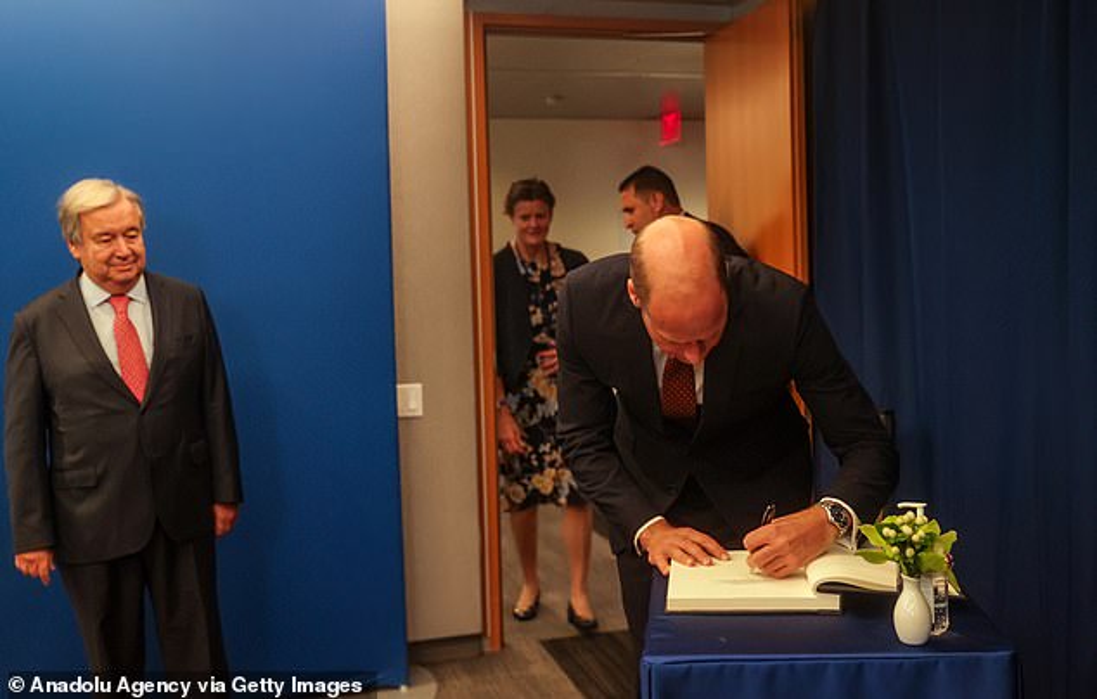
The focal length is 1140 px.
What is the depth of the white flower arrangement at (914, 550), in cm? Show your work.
Endpoints: (858, 550), (958, 585)
Physical size ≈ 16.2 cm
Apparent size = √((958 - 858)² + (585 - 550)²) = 106 px
Depth = focal length × physical size / apparent size = 1140 × 16.2 / 106 = 174.2 cm
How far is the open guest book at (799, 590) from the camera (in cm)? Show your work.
Endpoints: (667, 583), (897, 580)
Physical size ≈ 36.7 cm
Apparent size = √((897 - 667)² + (583 - 580)²) = 230 px
Depth = focal length × physical size / apparent size = 1140 × 36.7 / 230 = 181.9 cm
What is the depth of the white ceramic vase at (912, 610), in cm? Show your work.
Endpoints: (912, 576), (911, 646)
Physical size ≈ 10.1 cm
Apparent size = √((912 - 911)² + (646 - 576)²) = 70 px
Depth = focal length × physical size / apparent size = 1140 × 10.1 / 70 = 164.5 cm
